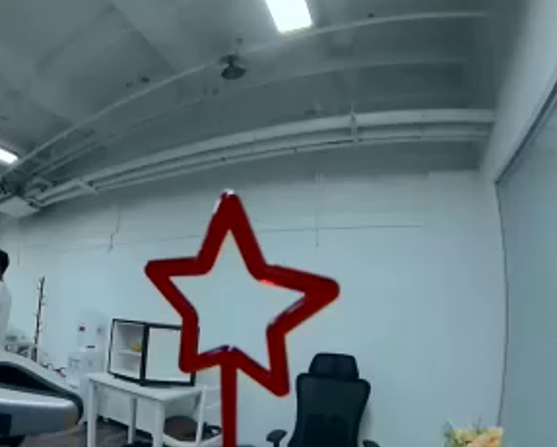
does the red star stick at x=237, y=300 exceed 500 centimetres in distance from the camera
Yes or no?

No.

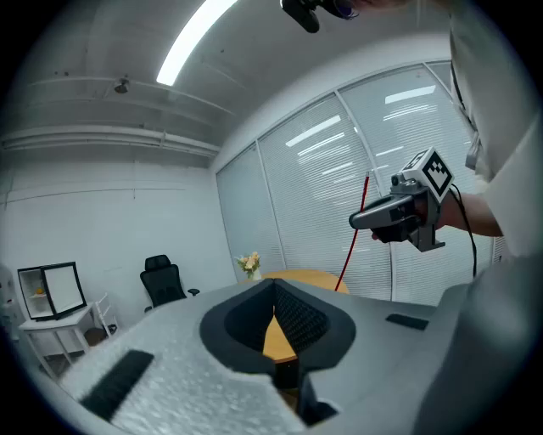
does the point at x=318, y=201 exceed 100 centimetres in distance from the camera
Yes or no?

Yes.

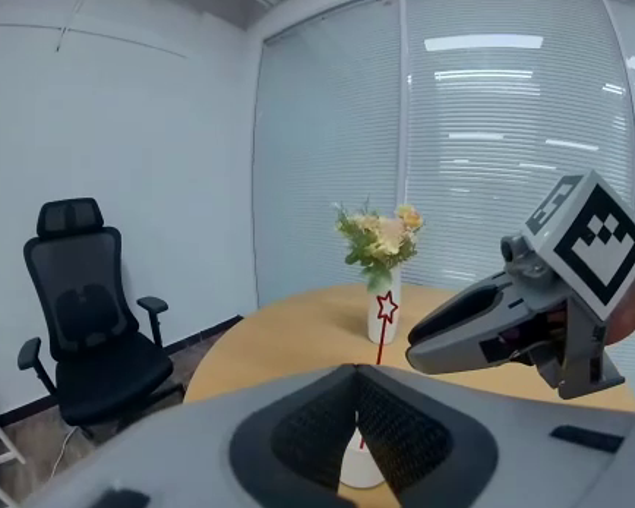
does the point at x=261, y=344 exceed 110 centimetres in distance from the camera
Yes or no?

No.

